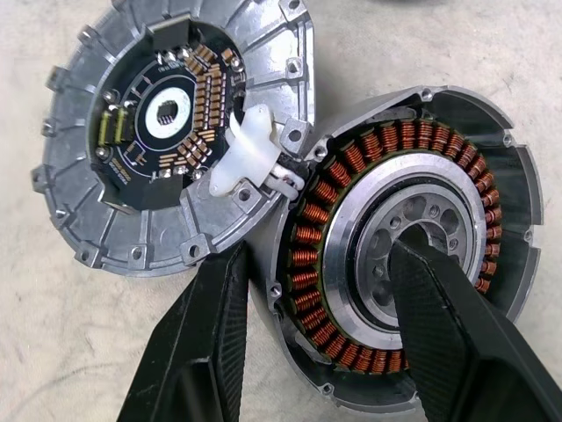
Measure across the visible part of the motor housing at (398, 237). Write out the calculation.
Real size ≈ 9.9 cm
Edge pixels: (280, 344), (513, 136)
Apparent size = √((513 − 280)² + (344 − 136)²) = 312 px
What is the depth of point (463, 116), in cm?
10.8
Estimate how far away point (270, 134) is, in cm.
8.3
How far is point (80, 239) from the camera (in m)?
0.098
